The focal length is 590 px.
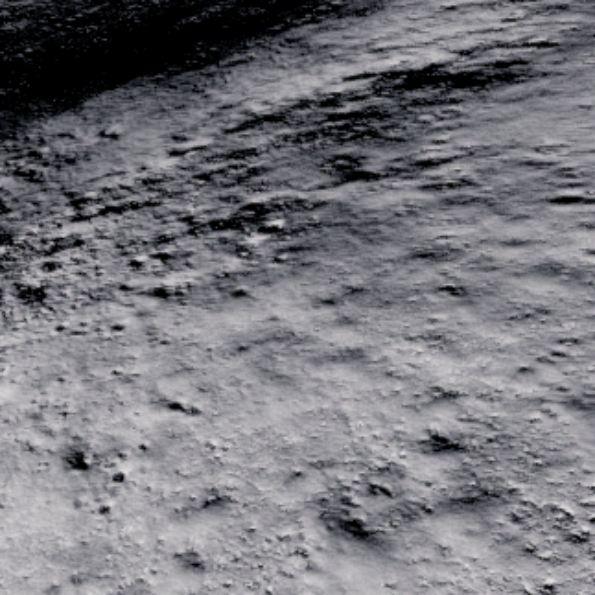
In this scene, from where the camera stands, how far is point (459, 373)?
33.1 feet

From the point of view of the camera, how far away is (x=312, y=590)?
295 inches

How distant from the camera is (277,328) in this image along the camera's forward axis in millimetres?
13124

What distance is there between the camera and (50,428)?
1282 centimetres

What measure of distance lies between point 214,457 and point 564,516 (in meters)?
5.73

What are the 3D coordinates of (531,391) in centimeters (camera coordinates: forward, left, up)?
(924, -375, -153)

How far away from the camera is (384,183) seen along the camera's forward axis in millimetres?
17377

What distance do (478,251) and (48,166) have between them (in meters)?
26.6

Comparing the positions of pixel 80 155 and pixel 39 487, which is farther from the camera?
pixel 80 155

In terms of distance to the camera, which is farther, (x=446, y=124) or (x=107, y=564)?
(x=446, y=124)

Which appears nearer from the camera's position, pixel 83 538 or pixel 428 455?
pixel 428 455

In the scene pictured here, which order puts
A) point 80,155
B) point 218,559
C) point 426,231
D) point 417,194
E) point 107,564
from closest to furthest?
point 218,559
point 107,564
point 426,231
point 417,194
point 80,155

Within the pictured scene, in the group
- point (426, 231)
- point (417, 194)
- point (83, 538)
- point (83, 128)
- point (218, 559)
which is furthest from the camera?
point (83, 128)

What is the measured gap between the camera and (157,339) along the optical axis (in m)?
14.5

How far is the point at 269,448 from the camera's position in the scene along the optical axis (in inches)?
395

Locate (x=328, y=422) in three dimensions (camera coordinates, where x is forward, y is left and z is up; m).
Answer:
(10.11, -0.56, -2.21)

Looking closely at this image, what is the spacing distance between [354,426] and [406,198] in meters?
8.24

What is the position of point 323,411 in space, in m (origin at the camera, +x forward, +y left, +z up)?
(10.38, -0.48, -2.07)

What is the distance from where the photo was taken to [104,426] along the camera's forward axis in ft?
40.1

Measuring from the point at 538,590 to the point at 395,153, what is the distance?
47.5 feet

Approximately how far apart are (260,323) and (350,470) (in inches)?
206

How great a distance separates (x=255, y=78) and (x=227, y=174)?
1062cm

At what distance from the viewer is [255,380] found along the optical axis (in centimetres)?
1180
